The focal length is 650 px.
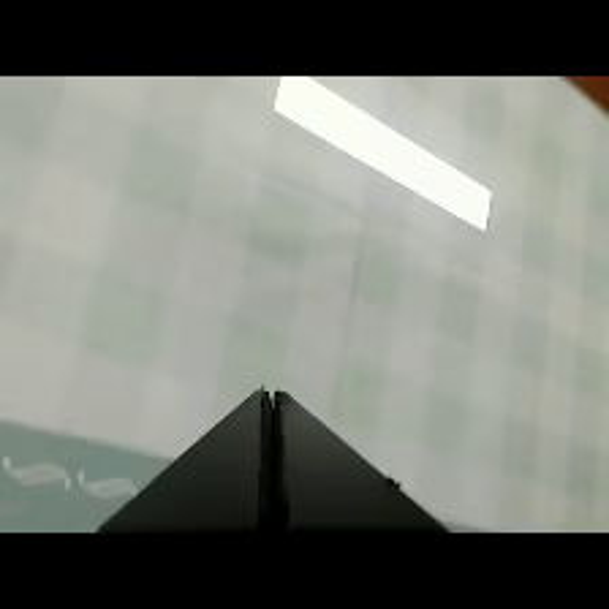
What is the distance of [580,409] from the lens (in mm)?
521

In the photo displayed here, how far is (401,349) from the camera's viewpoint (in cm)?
42.9

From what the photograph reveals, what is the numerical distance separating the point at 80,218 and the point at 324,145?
16.8 cm

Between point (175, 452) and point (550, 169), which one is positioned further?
point (550, 169)

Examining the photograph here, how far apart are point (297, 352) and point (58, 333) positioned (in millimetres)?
137

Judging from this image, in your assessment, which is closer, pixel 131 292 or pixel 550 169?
pixel 131 292

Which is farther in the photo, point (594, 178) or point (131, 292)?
point (594, 178)

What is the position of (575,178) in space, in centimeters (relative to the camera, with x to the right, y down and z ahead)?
(25.1, -11.8, 56.2)

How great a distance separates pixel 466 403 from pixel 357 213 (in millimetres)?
153

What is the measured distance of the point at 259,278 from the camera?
0.378m

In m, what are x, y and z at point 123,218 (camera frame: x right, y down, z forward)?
(-0.083, -0.050, 0.338)

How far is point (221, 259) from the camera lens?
1.200 ft

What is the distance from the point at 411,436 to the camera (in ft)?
1.391

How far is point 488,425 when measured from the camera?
462 millimetres

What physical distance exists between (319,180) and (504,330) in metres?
0.186

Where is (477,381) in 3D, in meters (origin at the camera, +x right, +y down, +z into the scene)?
(0.137, 0.048, 0.463)

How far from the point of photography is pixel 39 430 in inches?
11.96

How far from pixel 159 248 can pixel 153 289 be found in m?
0.022

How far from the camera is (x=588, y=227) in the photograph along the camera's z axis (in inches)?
22.15

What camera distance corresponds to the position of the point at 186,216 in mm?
357

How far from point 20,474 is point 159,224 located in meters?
0.142
